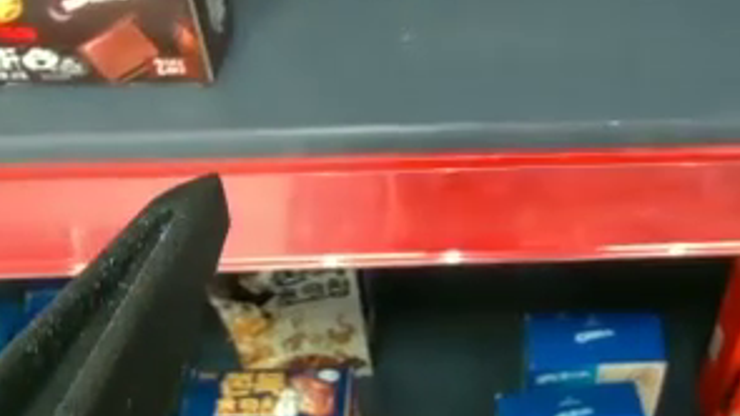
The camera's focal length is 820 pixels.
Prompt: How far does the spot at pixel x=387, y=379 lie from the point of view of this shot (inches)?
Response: 28.1 in

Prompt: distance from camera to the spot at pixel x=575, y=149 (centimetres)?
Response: 28.9 cm

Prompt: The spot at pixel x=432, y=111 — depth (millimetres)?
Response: 302 mm

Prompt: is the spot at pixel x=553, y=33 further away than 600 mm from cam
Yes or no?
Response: no

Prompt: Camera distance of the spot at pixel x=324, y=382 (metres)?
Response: 0.534 m

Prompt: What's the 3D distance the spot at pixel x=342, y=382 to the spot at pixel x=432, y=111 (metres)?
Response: 0.276 m

